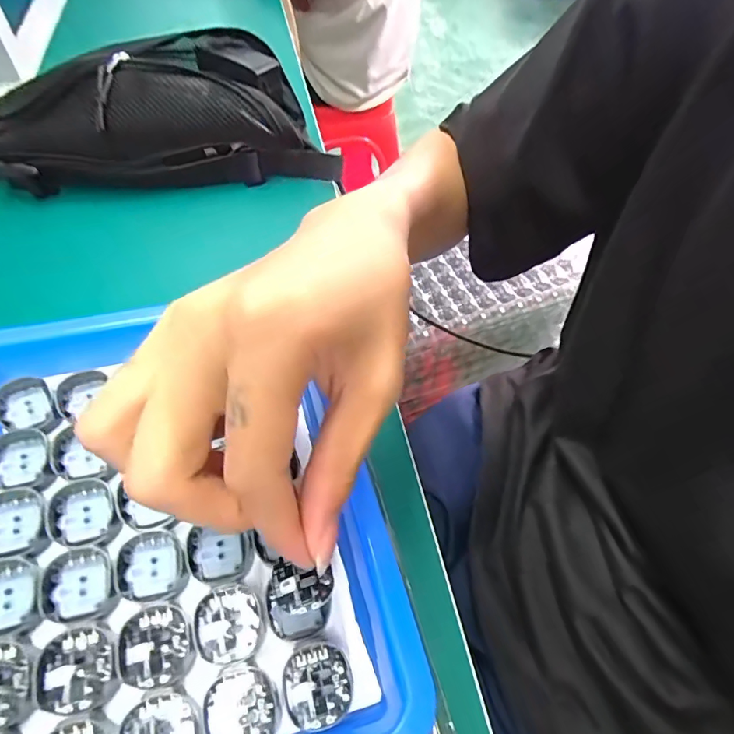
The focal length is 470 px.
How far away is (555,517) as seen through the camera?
30.8cm

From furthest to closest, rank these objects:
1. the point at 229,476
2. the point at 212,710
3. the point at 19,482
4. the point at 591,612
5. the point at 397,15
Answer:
1. the point at 397,15
2. the point at 591,612
3. the point at 19,482
4. the point at 212,710
5. the point at 229,476

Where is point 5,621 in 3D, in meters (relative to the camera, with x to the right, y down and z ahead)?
(-0.136, 0.097, 0.173)

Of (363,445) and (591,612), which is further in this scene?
(591,612)

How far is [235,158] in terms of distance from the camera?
43.8cm

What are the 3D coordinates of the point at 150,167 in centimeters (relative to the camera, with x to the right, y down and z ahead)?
(-18.5, -16.8, 42.2)

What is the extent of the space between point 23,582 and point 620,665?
32.2cm

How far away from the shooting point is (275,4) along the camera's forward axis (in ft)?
2.552

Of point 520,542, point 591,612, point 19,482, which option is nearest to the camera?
point 19,482

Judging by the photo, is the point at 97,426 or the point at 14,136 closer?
the point at 97,426

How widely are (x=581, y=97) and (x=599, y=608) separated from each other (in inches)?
11.41

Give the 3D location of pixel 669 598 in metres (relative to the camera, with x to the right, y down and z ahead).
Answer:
(0.173, 0.134, 0.251)

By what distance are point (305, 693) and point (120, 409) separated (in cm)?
12.1

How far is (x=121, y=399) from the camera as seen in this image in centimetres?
14.3

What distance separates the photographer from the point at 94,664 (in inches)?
6.50

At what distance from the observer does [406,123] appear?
2007 millimetres

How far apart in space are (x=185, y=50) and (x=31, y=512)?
43.1 cm

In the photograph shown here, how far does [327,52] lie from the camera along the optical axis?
2.944ft

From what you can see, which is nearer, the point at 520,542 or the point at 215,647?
the point at 215,647

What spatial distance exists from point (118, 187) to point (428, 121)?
6.161 feet

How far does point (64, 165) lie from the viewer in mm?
414

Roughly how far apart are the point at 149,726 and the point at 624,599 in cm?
26.4

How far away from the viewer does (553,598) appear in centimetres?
29.3
